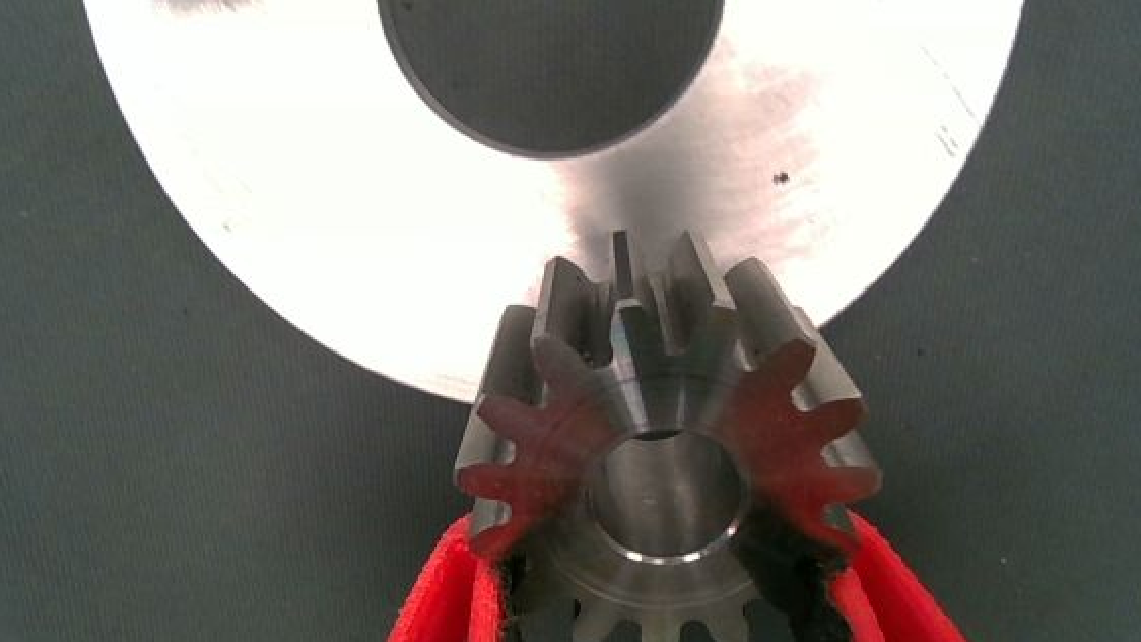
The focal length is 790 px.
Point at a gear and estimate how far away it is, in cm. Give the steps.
Location: (664, 405)
Edges: (529, 560), (801, 313)
Size in pixels = √((801 − 529)² + (560 − 313)²) = 367 px
Real size ≈ 3.7 cm
Distance from the camera = focal length × real size ÷ size in pixels = 790 × 3.7 ÷ 367 = 8.0 cm
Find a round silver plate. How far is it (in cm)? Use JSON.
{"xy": [817, 139], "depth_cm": 11.8}
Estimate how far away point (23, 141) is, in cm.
12.8
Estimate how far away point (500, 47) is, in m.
0.121
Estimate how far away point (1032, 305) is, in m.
0.136
